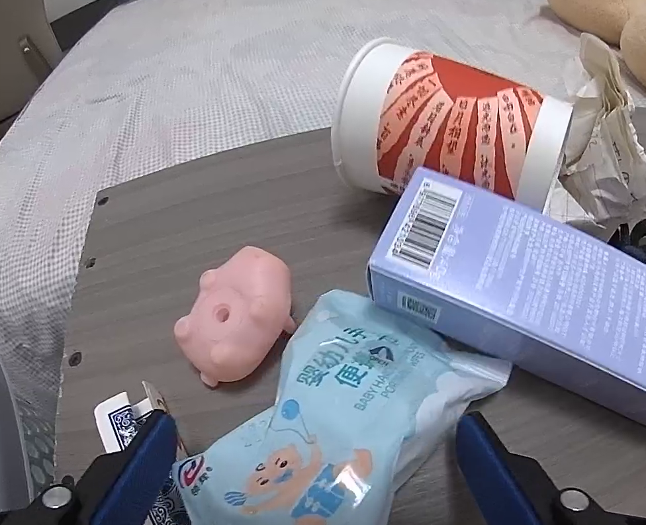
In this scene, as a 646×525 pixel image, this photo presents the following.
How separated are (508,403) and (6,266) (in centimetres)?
47.5

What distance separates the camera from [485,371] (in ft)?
0.398

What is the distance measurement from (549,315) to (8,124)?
1.427 m

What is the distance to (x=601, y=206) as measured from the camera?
0.466ft

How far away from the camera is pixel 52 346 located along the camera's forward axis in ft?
1.225

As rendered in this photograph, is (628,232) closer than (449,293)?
No

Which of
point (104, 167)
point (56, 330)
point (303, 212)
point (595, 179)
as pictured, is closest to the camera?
point (595, 179)

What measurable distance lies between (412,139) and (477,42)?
0.529 metres

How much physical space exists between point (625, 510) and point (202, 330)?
0.547 feet

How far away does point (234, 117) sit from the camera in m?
0.429

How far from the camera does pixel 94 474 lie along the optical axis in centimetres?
7.1

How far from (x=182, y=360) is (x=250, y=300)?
0.047 meters

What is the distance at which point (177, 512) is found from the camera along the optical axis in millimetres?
102

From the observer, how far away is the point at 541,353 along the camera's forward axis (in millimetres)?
108

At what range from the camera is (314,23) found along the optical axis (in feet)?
1.968

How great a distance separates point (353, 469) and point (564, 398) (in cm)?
9.2

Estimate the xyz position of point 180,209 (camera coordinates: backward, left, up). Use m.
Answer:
(-0.207, 0.076, 0.029)

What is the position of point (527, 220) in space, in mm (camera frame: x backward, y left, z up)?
(-122, -67, 15)

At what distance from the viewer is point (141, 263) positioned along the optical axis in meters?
0.188

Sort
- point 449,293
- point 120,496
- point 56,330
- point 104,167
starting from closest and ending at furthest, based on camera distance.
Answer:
point 120,496
point 449,293
point 56,330
point 104,167

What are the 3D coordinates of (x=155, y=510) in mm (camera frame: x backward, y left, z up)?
(-102, 53, -76)

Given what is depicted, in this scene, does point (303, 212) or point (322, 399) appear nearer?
point (322, 399)

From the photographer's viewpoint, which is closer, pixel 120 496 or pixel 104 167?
pixel 120 496
